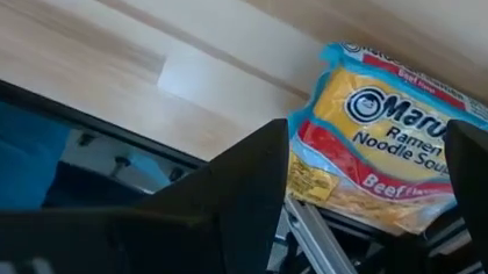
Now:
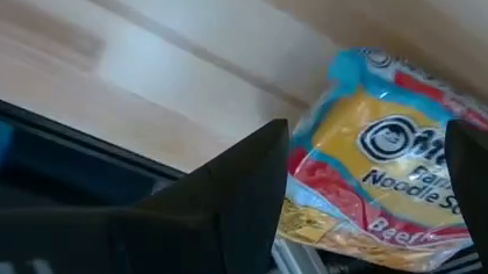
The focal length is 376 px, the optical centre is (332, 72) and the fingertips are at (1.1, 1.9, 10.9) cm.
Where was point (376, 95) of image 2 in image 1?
[352, 72]
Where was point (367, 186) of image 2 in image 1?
[357, 145]
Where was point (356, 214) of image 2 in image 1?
[352, 172]
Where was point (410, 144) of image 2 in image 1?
[382, 108]
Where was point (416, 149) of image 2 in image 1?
[387, 111]
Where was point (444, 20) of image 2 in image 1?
[394, 19]
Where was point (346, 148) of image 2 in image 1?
[337, 114]
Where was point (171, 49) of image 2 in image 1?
[210, 59]
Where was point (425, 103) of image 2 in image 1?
[387, 76]
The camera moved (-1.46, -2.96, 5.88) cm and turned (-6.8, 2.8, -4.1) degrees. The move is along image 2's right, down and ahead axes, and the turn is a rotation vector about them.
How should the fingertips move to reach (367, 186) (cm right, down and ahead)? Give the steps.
In image 1: (357, 145)
Lens distortion: small
With the camera's turn undone = (357, 145) rotated by (6.8, -2.8, 4.1) degrees = (335, 100)
Disparity in y = 100 − 186 = -86 px
Pixels from centre = 100 − 72 = 28 px
Depth = (focal length × move down − pixels from centre × move ahead) / disparity = (376 × (-2.96) − 28 × 5.88) / (-86) = (-1112.96 − 164.64) / (-86) = -1277.6 / (-86) = 14.9 cm
Right of the camera = (x − centre x) × depth / focal length = (367 − 332) × 14.9 / 376 = 1.4 cm
Down from the camera = (y − centre y) × depth / focal length = (186 − 72) × 14.9 / 376 = 4.5 cm
Offset = (right, down, depth) − fingertips = (1.4, 4.5, 14.9) − (1.1, 1.9, 10.9) = (0.3, 2.6, 4.0) cm
Is that point where the fingertips would close? no
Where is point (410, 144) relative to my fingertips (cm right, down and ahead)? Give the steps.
In image 1: (382, 108)
Lens distortion: small
With the camera's turn undone = (382, 108) rotated by (6.8, -2.8, 4.1) degrees = (362, 66)
Disparity in y = 66 − 144 = -78 px
Pixels from centre = 66 − 72 = -6 px
Depth = (focal length × move down − pixels from centre × move ahead) / disparity = (376 × (-2.96) − (-6) × 5.88) / (-78) = (-1112.96 − (-35.28)) / (-78) = -1077.68 / (-78) = 13.8 cm
Right of the camera = (x − centre x) × depth / focal length = (410 − 332) × 13.8 / 376 = 2.9 cm
Down from the camera = (y − centre y) × depth / focal length = (144 − 72) × 13.8 / 376 = 2.6 cm
Offset = (right, down, depth) − fingertips = (2.9, 2.6, 13.8) − (1.1, 1.9, 10.9) = (1.8, 0.7, 2.9) cm
Is that point where the fingertips would close? no
